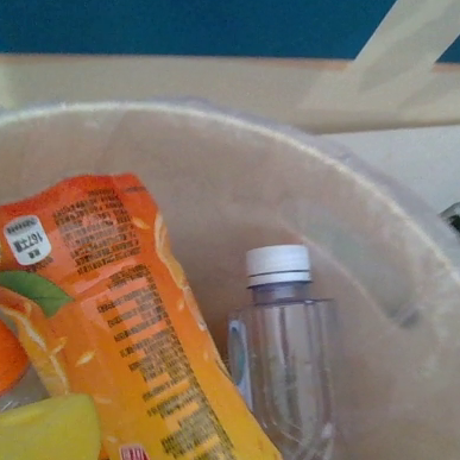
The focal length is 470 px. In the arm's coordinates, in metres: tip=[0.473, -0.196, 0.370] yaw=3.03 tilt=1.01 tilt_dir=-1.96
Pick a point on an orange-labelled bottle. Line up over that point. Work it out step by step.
Orange-labelled bottle: pixel (130, 339)
Spot straight below the gripper: (208, 447)
Offset right in the picture ≈ -0.030 m
Offset up in the picture ≈ 0.030 m
Picture right, in the arm's axes = (cos(yaw), sin(yaw)) = (cos(3.03), sin(3.03)) = (-0.994, 0.111)
Picture up, in the arm's axes = (-sin(yaw), cos(yaw)) = (-0.111, -0.994)
Move = offset right × picture right + offset up × picture up = -0.030 × (-0.994, 0.111) + 0.030 × (-0.111, -0.994) = (0.026, -0.033) m
Goal = tip + move = (0.473, -0.196) + (0.026, -0.033) = (0.499, -0.229) m
Distance to move = √(0.026² + (-0.033)²) = 0.042 m
Lined up to begin with (within 0.02 m)? 0.042 ≥ 0.02, so no
